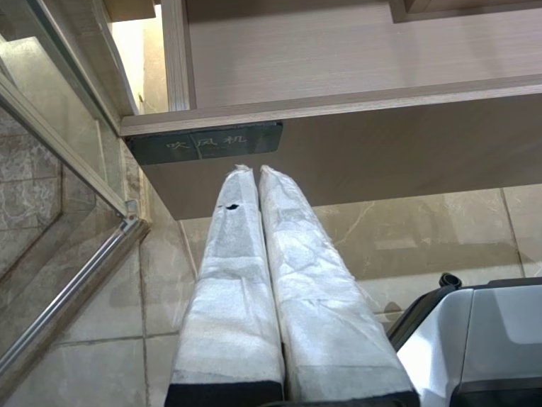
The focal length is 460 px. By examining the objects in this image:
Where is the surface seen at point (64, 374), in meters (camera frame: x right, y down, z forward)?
(-0.238, 0.196, 0.498)

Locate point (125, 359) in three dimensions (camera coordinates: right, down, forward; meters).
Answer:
(-0.170, 0.181, 0.514)

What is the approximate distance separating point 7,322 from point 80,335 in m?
0.082

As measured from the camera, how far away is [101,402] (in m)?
0.497

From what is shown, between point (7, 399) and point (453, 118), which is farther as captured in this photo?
point (7, 399)

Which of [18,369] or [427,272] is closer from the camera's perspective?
[18,369]

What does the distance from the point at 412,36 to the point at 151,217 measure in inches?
13.81

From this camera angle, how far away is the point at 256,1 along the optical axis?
1.523 feet

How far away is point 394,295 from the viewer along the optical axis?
56.7 cm

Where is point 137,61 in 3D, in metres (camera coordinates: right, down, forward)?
(-0.183, -0.192, 0.604)

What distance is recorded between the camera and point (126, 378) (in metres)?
0.509

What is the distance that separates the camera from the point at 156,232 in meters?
0.558

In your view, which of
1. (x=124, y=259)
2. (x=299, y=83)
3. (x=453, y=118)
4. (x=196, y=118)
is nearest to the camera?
(x=196, y=118)

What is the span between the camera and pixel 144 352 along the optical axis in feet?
1.707

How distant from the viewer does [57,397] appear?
49.0 centimetres

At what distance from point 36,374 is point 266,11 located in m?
0.468

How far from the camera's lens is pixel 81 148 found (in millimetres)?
383

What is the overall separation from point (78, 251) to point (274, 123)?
36.3cm

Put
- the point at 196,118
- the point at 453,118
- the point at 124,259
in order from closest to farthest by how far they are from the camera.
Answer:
the point at 196,118 → the point at 453,118 → the point at 124,259

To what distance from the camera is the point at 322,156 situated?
31.4cm

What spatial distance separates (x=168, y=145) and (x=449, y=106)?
16.0 cm

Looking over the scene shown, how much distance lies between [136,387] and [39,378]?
0.365 ft

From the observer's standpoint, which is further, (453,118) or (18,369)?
(18,369)
